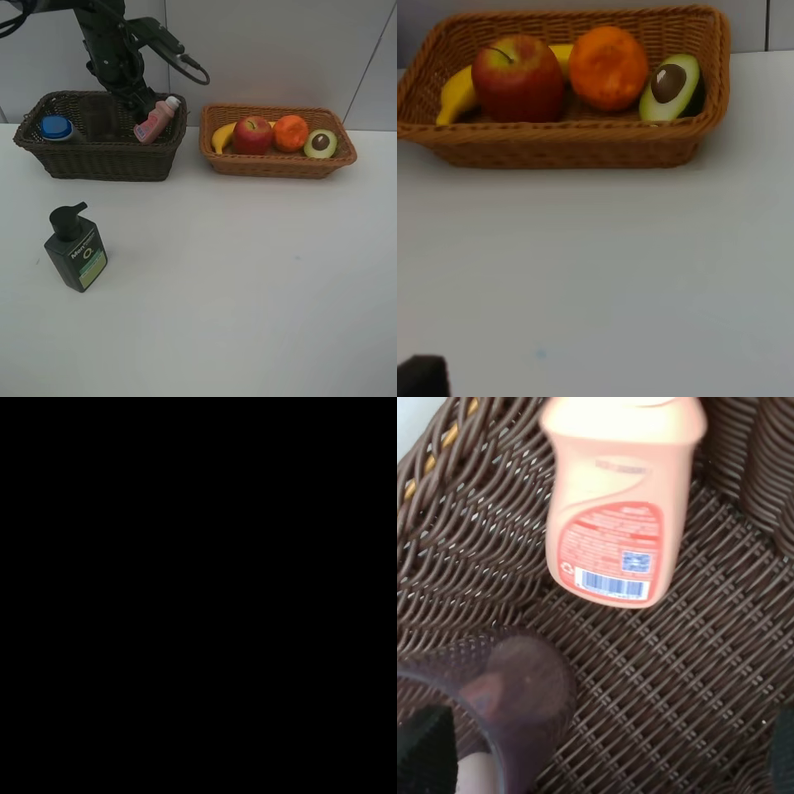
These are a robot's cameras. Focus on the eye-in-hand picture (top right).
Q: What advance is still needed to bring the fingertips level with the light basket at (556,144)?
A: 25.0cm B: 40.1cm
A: B
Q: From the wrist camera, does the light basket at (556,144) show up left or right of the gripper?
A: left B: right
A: A
